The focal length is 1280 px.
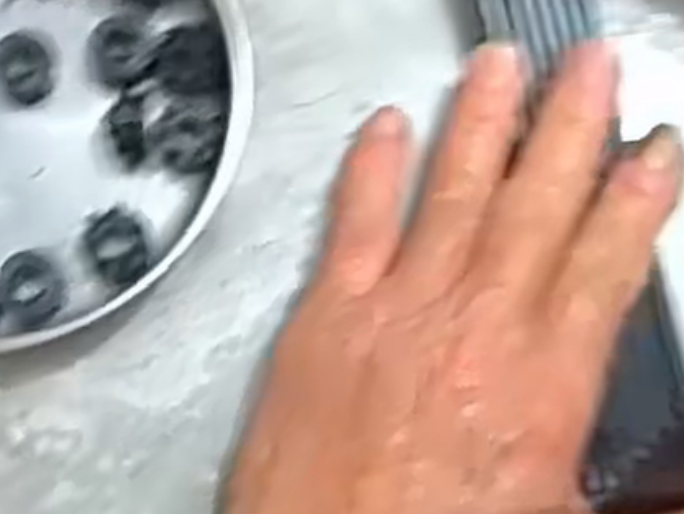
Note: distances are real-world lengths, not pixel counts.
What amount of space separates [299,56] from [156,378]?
0.333 ft

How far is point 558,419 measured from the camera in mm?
316

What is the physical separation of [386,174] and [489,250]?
35 mm

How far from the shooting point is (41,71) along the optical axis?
0.35m

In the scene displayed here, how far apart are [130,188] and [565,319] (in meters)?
0.12

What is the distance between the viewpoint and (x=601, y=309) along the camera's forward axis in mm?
328

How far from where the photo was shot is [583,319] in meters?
0.33

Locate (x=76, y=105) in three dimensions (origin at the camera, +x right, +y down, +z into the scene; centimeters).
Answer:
(-7.7, -4.4, 36.2)

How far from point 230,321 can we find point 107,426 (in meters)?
0.04

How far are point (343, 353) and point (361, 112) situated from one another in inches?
3.06

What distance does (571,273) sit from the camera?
33.1cm

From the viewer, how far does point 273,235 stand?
1.175ft

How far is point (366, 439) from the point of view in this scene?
1.028ft

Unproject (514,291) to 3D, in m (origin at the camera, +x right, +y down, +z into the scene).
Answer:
(0.042, 0.008, 0.327)

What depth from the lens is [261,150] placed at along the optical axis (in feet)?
1.19

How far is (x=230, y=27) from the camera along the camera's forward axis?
1.110 ft

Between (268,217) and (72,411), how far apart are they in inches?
2.99

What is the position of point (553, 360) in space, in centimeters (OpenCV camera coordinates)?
(5.1, 2.5, 32.4)
